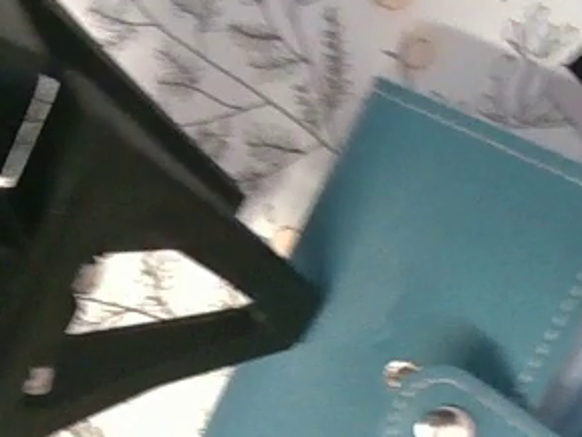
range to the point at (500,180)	16.4cm
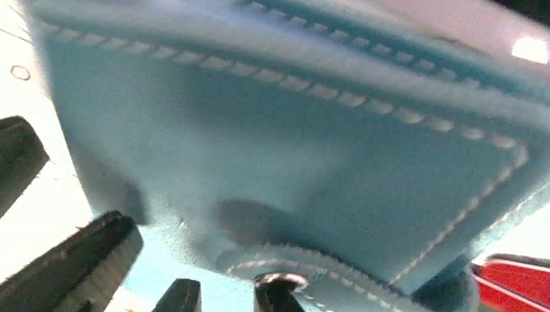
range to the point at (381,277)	7.9cm
